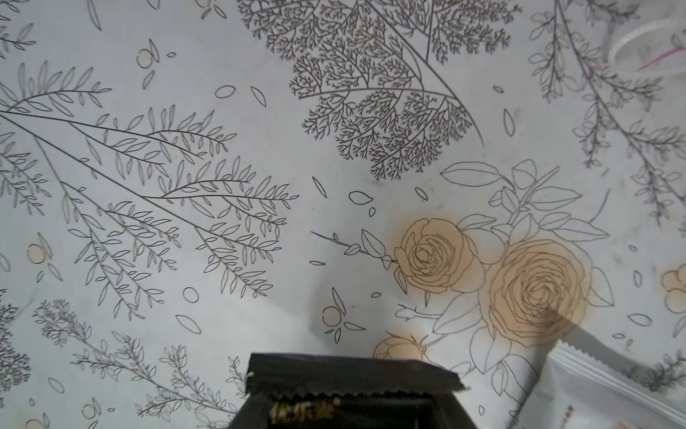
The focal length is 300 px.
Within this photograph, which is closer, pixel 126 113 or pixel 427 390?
pixel 427 390

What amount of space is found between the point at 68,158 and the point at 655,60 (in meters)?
0.215

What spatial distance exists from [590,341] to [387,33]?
0.132m

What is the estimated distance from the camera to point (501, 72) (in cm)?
10.5

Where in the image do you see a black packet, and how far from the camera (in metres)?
(356, 424), 0.070 metres

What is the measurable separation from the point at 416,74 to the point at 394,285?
0.239 feet

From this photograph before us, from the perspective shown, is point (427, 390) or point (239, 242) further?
point (239, 242)

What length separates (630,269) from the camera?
11.2 cm

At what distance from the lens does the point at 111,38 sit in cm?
11.1

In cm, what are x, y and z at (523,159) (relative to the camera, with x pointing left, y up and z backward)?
(-6.5, 1.8, -10.8)

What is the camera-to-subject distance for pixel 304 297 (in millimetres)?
119

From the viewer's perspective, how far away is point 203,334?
4.84 inches

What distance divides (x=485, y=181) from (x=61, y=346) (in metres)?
0.182

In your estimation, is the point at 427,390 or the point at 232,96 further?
the point at 232,96

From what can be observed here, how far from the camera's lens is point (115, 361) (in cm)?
12.7

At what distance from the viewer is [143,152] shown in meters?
0.115

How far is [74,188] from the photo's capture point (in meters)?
0.119

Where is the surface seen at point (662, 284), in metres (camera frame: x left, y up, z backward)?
(-0.119, -0.024, -0.112)
